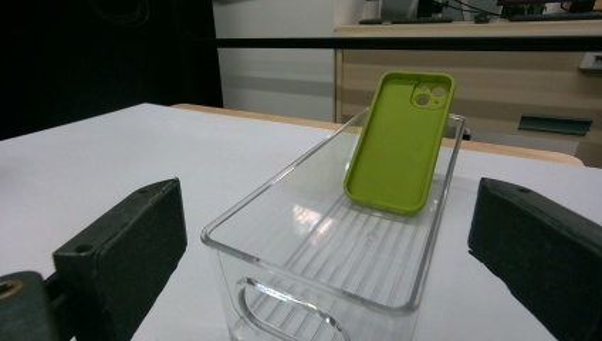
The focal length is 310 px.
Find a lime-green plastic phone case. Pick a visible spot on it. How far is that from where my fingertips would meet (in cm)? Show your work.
Where the fingertips would meet: pixel (324, 188), depth ~ 11.2 cm
Lime-green plastic phone case: pixel (392, 168), depth ~ 29.1 cm
Ahead = object depth - fingertip depth = 29.1 - 11.2 = 17.9 cm
Right of the fingertips ~ 7.8 cm
Down from the fingertips ~ -0.8 cm
Distance = sqrt(ahead**2 + right**2 + down**2) = sqrt(17.9**2 + 7.8**2 + (-0.8)**2) = 19.5 cm
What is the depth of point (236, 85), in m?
1.847
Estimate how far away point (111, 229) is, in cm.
6.5
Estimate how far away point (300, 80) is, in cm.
162.3
